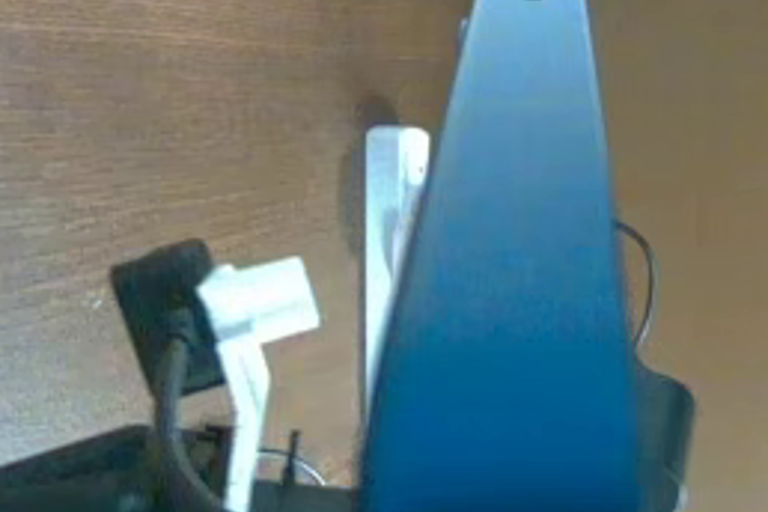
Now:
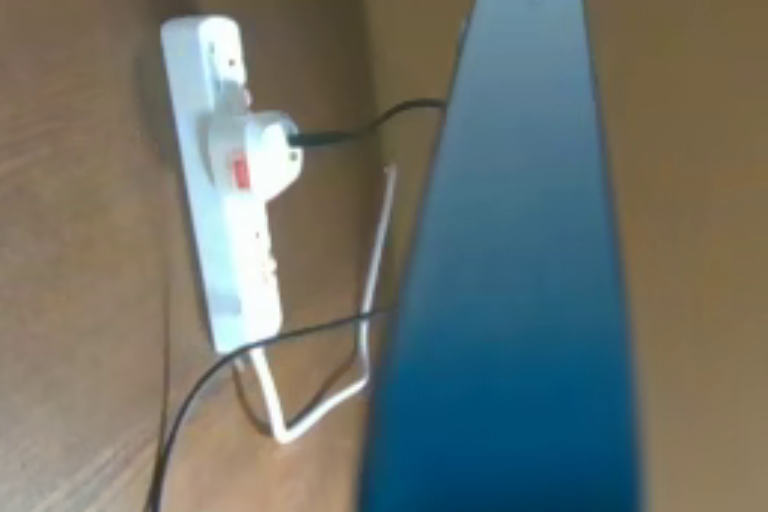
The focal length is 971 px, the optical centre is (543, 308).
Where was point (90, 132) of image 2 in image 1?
[302, 216]
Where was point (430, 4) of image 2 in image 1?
hidden
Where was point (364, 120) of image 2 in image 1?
hidden
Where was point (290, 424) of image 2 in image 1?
hidden
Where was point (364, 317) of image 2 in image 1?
hidden
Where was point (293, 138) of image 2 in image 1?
hidden
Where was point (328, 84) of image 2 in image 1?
hidden
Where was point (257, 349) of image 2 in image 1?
hidden
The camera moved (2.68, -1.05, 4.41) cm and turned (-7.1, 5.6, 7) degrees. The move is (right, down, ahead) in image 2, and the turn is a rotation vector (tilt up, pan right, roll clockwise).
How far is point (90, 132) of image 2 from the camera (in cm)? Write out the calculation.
Same point in image 1: (302, 216)
Lens distortion: small
Without the rotation = (302, 216) rotated by (7.1, -5.6, -7) degrees = (176, 126)
Shift in x = 176 - 90 = 86 px
Pixels from centre = 176 - 543 = -367 px
Depth = (focal length * move right - pixels from centre * move ahead) / shift = (971 * 2.68 - (-367) * 4.41) / 86 = (2602.28 - (-1618.47)) / 86 = 4220.75 / 86 = 49.1 cm
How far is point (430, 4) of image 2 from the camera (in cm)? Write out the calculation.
Same point in image 1: hidden, so can't triangulate
Depth by eye: about 93.1 cm
